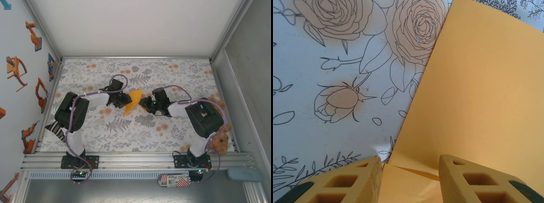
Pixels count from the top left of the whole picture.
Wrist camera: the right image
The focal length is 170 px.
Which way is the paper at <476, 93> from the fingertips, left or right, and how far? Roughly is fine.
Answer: Right 4cm
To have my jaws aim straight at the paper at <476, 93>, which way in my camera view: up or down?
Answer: Up
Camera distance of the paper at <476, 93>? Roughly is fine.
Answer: 11cm
